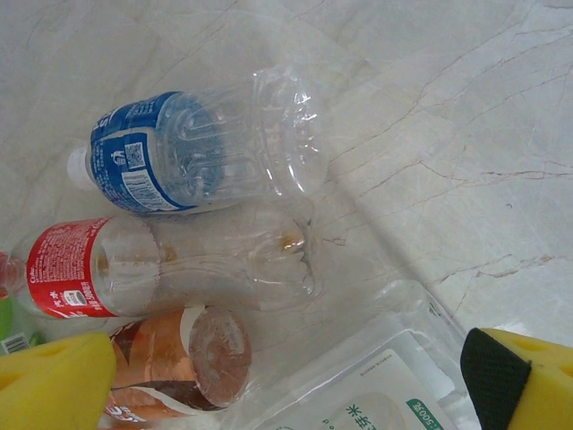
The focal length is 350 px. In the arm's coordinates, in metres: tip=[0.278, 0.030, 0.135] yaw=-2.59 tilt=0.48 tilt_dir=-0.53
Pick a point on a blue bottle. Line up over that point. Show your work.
Blue bottle: pixel (179, 152)
Spot straight below the gripper: (336, 265)
Error right in the image ~ -0.067 m
Error up in the image ~ 0.063 m
Image right, in the arm's axes = (cos(yaw), sin(yaw)) = (cos(-2.59), sin(-2.59)) = (-0.852, -0.524)
Image up, in the arm's axes = (-sin(yaw), cos(yaw)) = (0.524, -0.852)
Move = error right * image right + error up * image up = -0.067 * (-0.852, -0.524) + 0.063 * (0.524, -0.852) = (0.090, -0.019) m
New position = tip + move = (0.278, 0.030) + (0.090, -0.019) = (0.368, 0.011) m
Length of the move = sqrt(0.090**2 + (-0.019)**2) = 0.092 m
Lined up before moving (within 0.02 m)? 0.092 >= 0.02, so no
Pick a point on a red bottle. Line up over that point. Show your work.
Red bottle: pixel (135, 269)
Spot straight below the gripper: (336, 265)
Error right in the image ~ -0.106 m
Error up in the image ~ 0.004 m
Image right, in the arm's axes = (cos(yaw), sin(yaw)) = (cos(-2.59), sin(-2.59)) = (-0.852, -0.524)
Image up, in the arm's axes = (-sin(yaw), cos(yaw)) = (0.524, -0.852)
Move = error right * image right + error up * image up = -0.106 * (-0.852, -0.524) + 0.004 * (0.524, -0.852) = (0.092, 0.052) m
New position = tip + move = (0.278, 0.030) + (0.092, 0.052) = (0.370, 0.082) m
Length of the move = sqrt(0.092**2 + 0.052**2) = 0.106 m
Lined up before moving (within 0.02 m)? 0.106 >= 0.02, so no
